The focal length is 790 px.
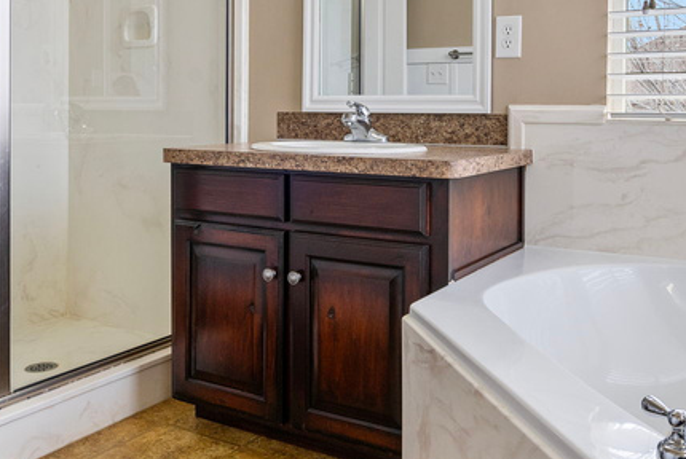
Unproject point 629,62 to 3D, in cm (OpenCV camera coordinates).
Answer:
(77, -45, 205)

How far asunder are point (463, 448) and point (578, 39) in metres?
1.26

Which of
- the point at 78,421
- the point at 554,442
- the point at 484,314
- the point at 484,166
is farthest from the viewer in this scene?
the point at 78,421

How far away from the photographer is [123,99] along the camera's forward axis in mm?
2536

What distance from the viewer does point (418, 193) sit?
5.95ft

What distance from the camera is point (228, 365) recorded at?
2.22m

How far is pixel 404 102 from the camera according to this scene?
2411 mm

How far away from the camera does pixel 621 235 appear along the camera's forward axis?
2.09 m

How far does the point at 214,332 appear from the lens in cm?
224

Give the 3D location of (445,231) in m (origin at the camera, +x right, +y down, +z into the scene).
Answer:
(0.24, 0.00, 1.80)

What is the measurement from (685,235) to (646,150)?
0.76 feet

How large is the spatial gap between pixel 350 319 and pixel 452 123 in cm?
72

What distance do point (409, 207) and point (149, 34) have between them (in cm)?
121

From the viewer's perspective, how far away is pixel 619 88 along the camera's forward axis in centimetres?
206

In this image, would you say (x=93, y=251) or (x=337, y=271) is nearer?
(x=337, y=271)

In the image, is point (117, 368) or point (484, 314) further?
point (117, 368)

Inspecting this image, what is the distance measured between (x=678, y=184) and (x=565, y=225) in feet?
1.04

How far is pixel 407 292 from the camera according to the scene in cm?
186

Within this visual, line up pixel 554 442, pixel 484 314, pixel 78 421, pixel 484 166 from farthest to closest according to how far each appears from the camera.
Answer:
pixel 78 421 > pixel 484 166 > pixel 484 314 > pixel 554 442

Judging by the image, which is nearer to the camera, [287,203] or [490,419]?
[490,419]

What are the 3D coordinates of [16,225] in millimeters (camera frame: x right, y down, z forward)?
(-883, -21, 2205)

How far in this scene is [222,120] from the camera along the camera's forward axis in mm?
2799

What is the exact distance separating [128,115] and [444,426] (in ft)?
5.31
